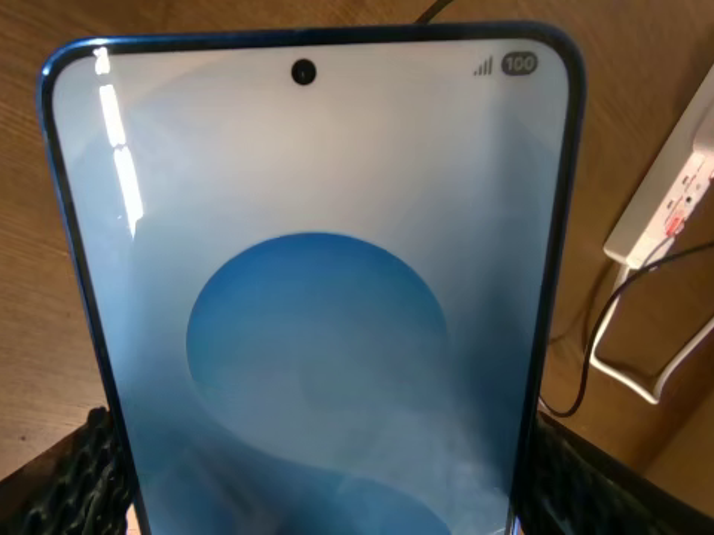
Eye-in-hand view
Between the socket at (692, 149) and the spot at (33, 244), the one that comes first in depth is the spot at (33, 244).
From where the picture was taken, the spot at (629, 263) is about 442mm away.
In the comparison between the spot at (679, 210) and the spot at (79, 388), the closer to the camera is the spot at (79, 388).
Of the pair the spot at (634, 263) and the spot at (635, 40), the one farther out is the spot at (634, 263).
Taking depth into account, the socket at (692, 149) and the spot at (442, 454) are 433mm apart.
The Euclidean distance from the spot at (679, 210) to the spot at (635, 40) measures 156mm.
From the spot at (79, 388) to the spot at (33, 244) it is 89mm.
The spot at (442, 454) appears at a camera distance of 86mm.
